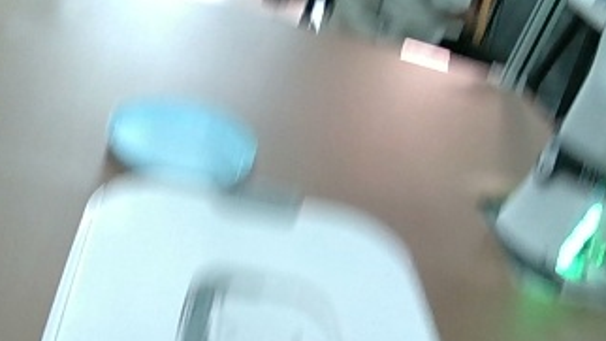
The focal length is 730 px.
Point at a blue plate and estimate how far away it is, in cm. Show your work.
Pixel: (162, 136)
Endpoints: (109, 126), (254, 155)
Span in pixels = sqrt((254 - 109)**2 + (155 - 126)**2) = 148 px
Physical span ~ 18.3 cm
Distance from the camera = focal length * physical span / span in pixels = 730 * 18.3 / 148 = 90.3 cm
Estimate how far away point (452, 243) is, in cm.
91.7
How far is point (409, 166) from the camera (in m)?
1.069
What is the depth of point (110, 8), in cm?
126.1
